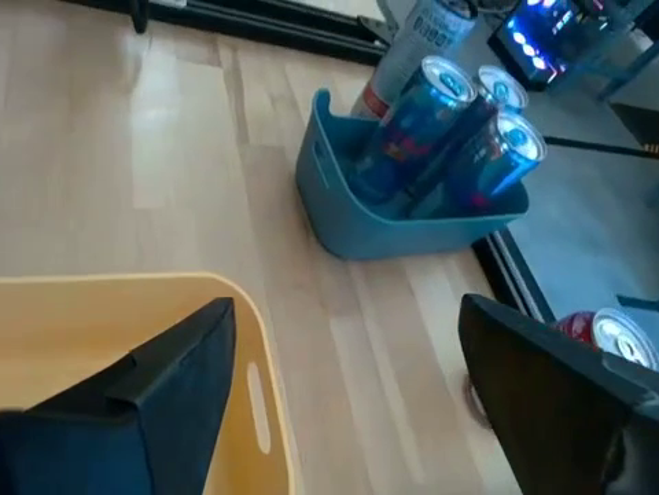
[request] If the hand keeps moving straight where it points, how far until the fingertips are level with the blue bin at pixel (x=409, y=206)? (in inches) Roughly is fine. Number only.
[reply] 13
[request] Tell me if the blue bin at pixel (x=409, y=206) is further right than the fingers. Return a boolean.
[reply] true
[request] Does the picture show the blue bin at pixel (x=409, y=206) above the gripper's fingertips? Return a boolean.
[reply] true
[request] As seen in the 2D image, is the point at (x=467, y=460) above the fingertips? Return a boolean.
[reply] false
